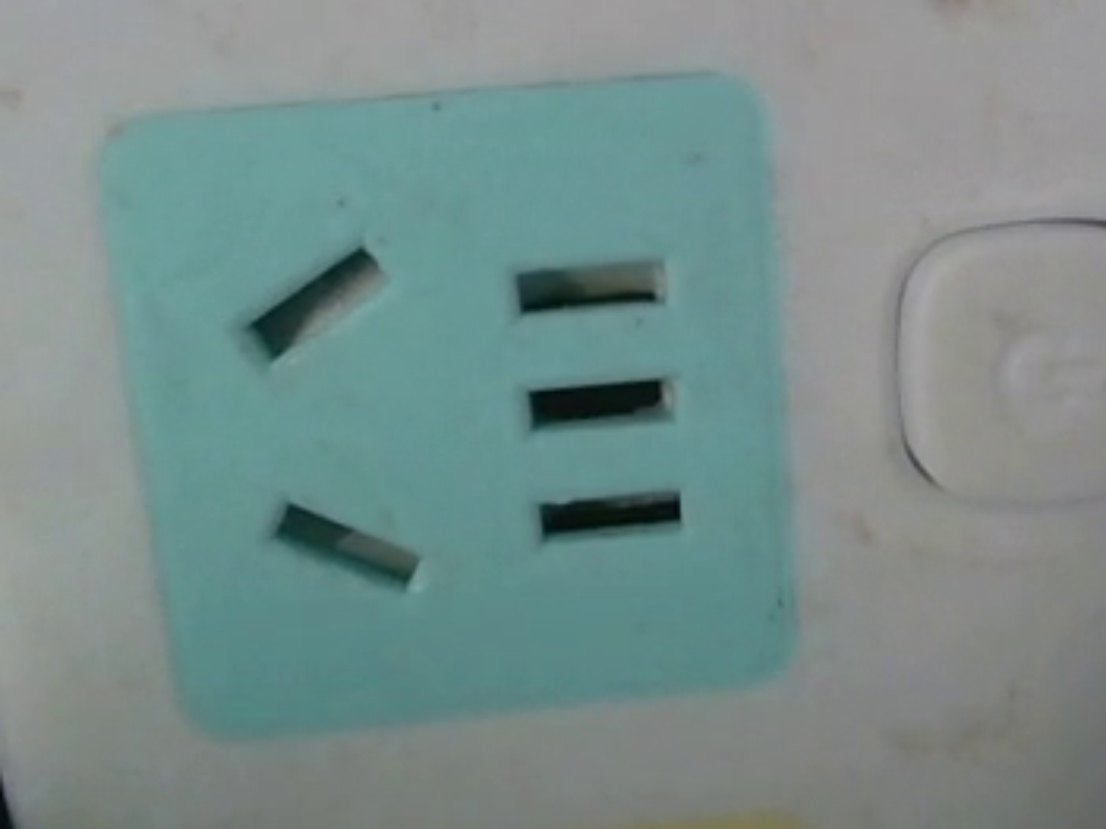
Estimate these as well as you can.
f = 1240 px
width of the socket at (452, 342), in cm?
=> approximately 3.4 centimetres
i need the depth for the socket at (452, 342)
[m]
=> approximately 0.066 metres
